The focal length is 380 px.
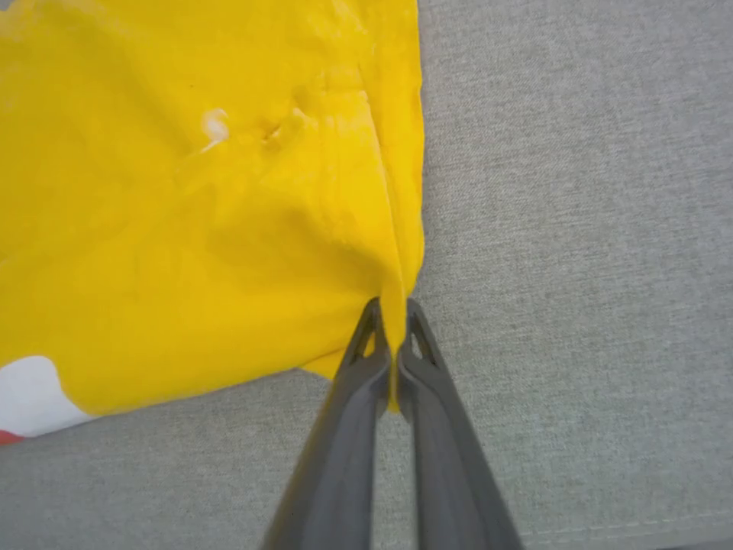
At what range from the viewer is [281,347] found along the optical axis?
132mm

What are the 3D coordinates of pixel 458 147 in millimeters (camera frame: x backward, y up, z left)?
(-136, 46, -33)

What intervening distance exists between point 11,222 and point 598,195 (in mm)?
246

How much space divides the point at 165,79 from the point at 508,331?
6.69 inches

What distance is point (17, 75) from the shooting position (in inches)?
7.33

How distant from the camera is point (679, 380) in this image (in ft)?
0.367

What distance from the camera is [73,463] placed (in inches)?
6.00

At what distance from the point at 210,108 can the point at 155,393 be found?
0.372 feet

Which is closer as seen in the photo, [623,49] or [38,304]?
[623,49]

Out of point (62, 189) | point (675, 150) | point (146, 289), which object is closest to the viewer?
point (675, 150)

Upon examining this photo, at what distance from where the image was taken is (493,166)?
0.132 meters

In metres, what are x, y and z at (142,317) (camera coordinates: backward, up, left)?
(-0.145, -0.016, 0.084)

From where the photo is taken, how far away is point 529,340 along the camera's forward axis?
122 mm

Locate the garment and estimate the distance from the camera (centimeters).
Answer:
(141, 207), 15.7 centimeters

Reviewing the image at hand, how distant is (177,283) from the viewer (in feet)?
0.470

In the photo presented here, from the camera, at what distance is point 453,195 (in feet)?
0.437

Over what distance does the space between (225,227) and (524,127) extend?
11.2cm

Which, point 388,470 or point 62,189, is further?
point 62,189
